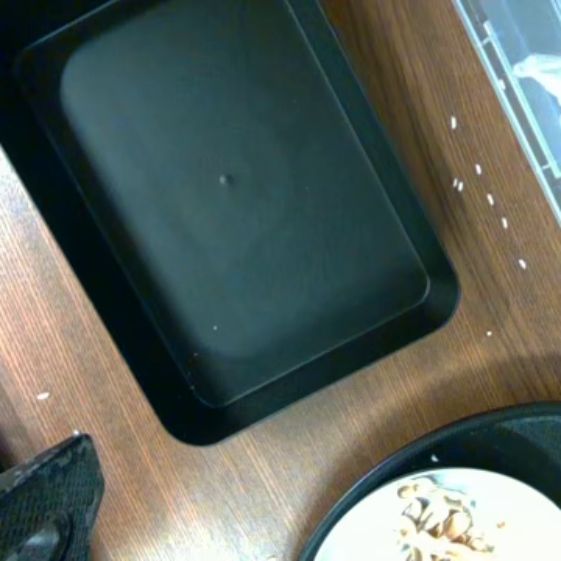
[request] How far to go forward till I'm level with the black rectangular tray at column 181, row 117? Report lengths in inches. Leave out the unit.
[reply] 9.9
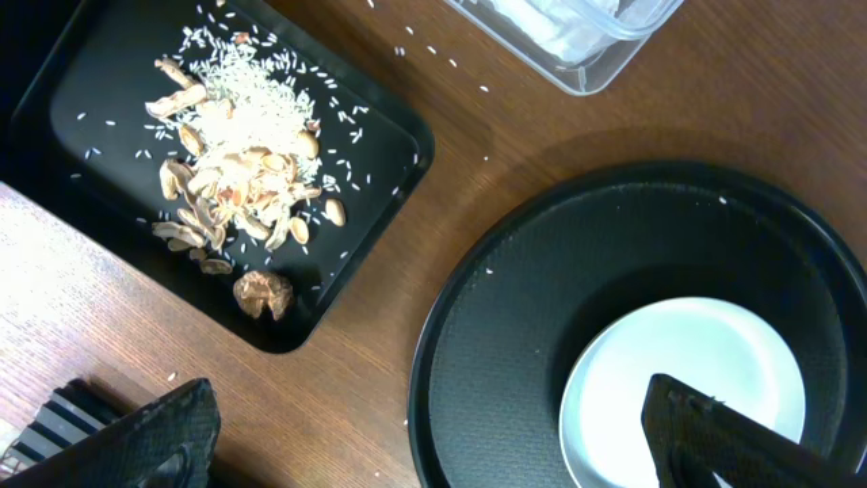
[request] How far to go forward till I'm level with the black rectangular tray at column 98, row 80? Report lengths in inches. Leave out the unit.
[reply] 10.0
